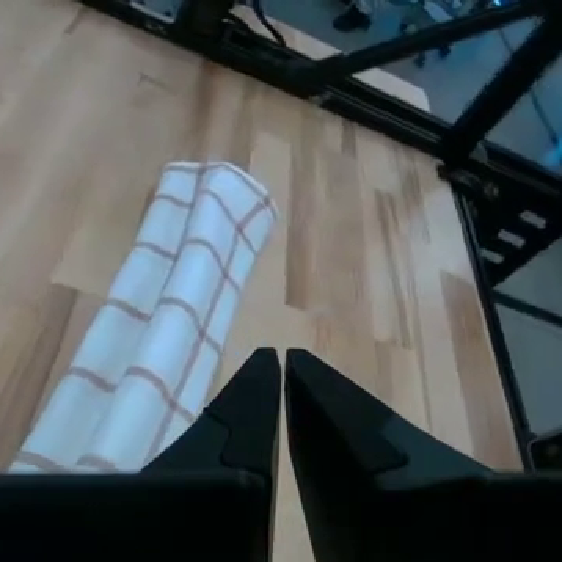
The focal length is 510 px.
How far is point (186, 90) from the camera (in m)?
0.601
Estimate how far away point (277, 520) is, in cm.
32.6
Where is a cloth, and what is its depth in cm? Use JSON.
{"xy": [126, 402], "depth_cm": 33.0}
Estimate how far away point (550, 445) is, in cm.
42.2
